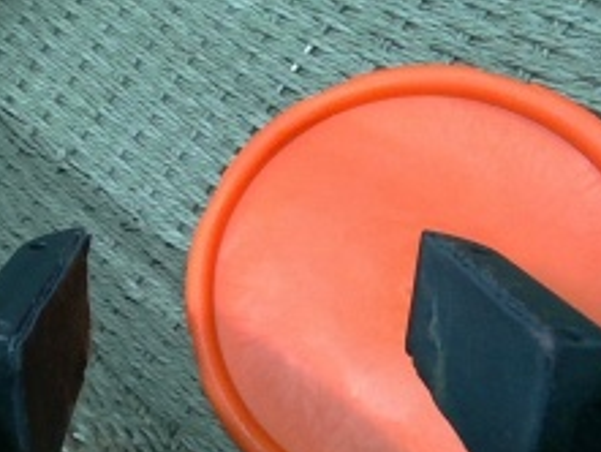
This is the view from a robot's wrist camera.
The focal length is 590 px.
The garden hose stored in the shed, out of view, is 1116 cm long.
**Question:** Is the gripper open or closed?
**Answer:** The gripper is open.

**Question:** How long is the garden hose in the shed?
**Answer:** 1116 cm

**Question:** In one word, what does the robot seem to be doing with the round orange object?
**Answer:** Grasping

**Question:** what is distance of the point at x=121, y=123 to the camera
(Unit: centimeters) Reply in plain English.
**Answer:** The camera is separated from the point at x=121, y=123 by 26.6 cm.

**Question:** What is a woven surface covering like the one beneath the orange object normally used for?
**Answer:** It is normally used to cover and protect a floor or other surface.

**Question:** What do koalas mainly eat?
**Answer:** Koalas mainly eat eucalyptus leaves.

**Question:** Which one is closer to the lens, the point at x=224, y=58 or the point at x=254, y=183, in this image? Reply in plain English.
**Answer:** The nearer to the camera, of the point at x=224, y=58 and the point at x=254, y=183, is the point at x=254, y=183.

